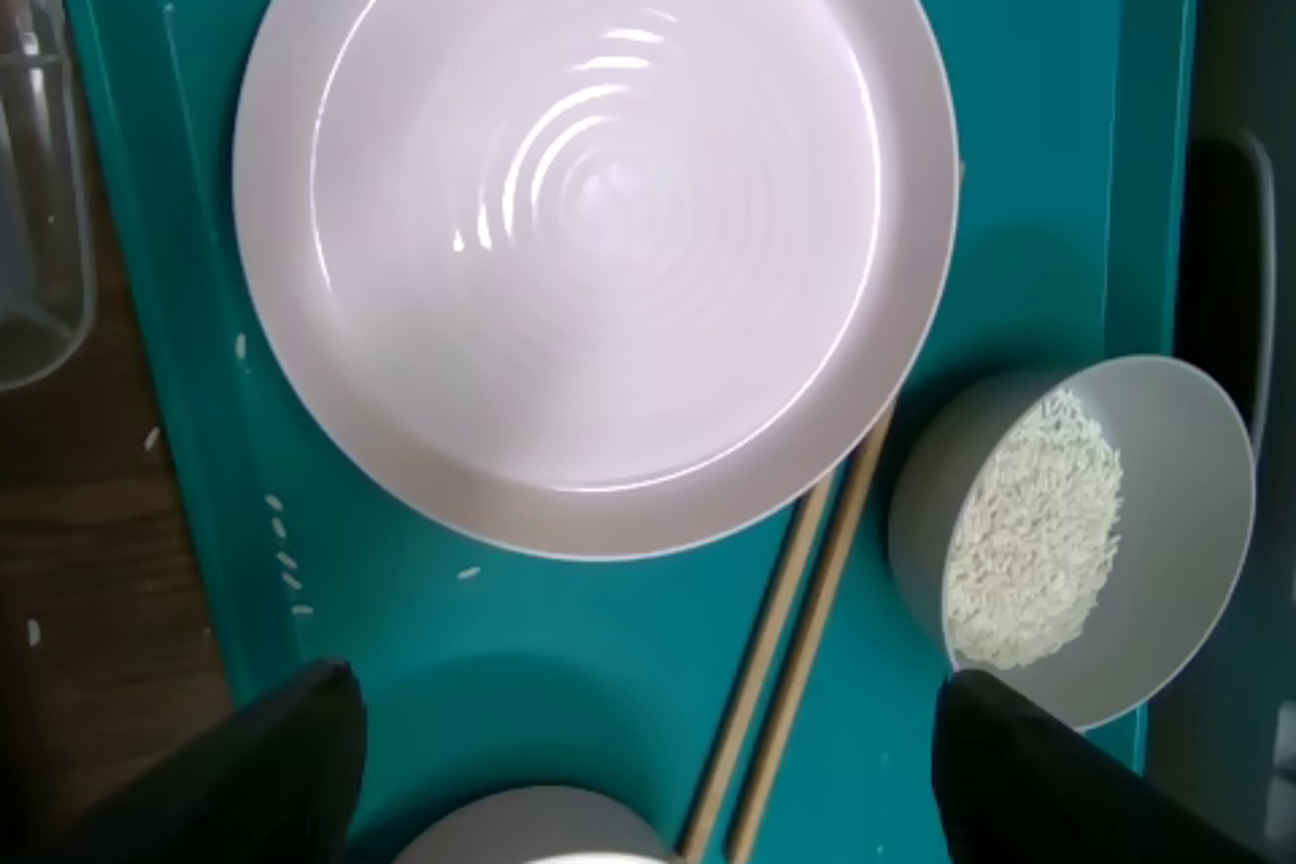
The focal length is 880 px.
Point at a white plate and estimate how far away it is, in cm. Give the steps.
Location: (600, 133)
Endpoints: (238, 232), (951, 232)
Span in the image = 951 - 238 = 713 px
True span ≈ 18.8 cm
Distance from the camera = focal length · true span / span in the image = 880 · 18.8 / 713 = 23.2 cm
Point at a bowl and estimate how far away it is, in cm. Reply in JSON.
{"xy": [1156, 403], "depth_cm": 27.9}
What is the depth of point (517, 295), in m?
0.231
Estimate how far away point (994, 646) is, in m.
0.297
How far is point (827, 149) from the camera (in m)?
0.243
